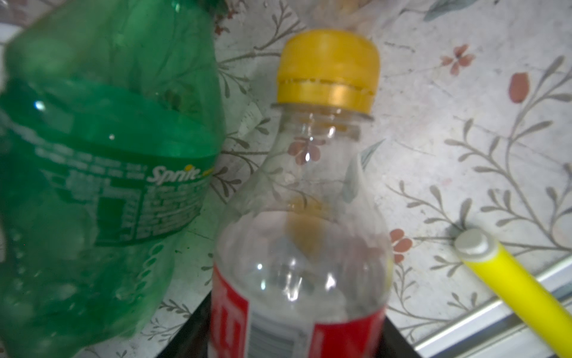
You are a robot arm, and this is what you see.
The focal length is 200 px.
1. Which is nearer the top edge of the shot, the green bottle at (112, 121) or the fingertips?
the green bottle at (112, 121)
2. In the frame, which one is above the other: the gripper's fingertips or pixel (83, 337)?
the gripper's fingertips
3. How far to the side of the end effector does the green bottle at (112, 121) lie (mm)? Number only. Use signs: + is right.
-44
